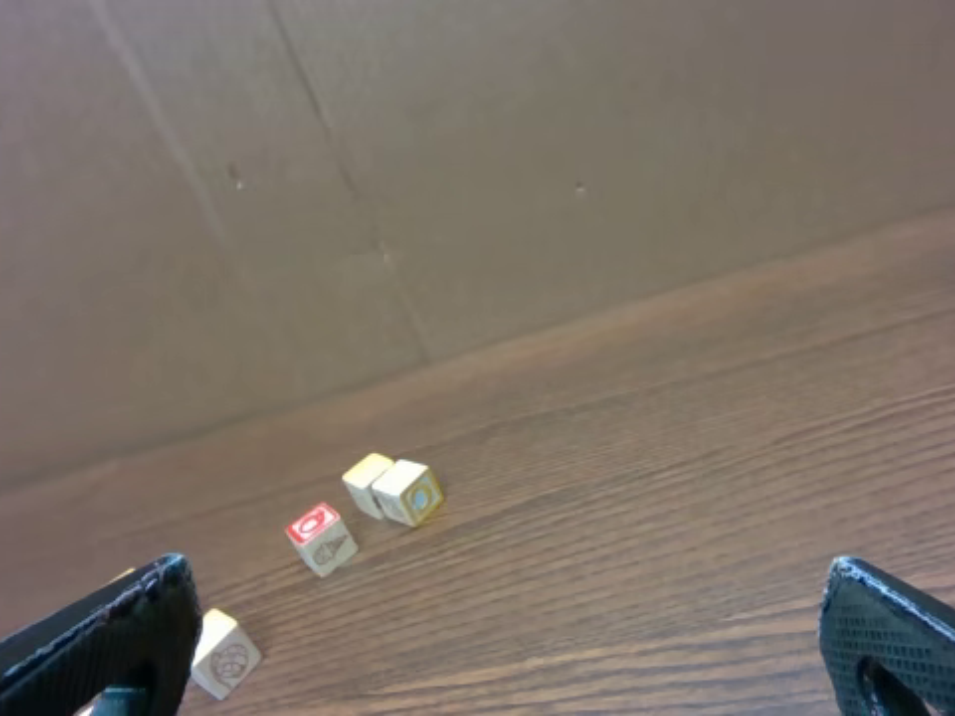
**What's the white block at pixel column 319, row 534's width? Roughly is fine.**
3 cm

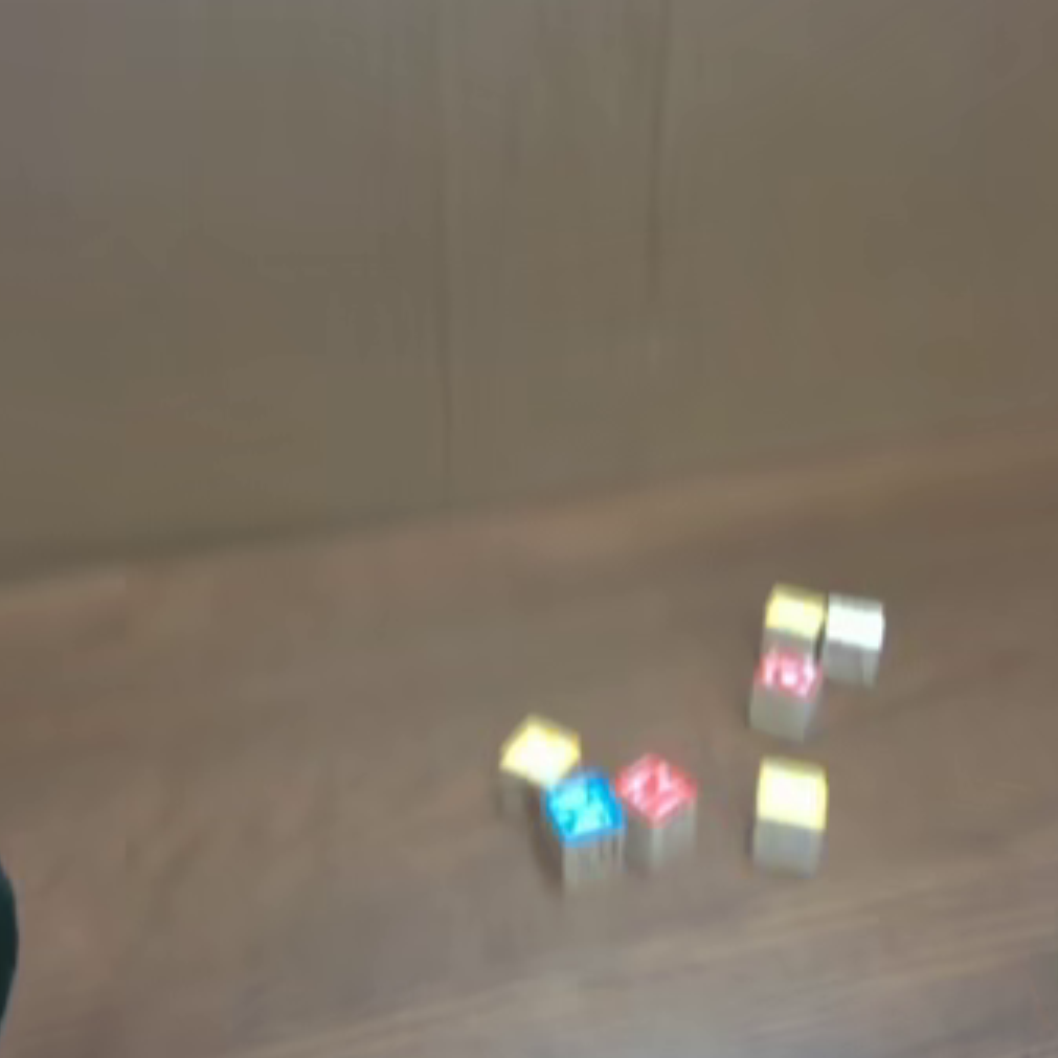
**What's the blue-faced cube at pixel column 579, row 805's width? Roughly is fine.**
3 cm

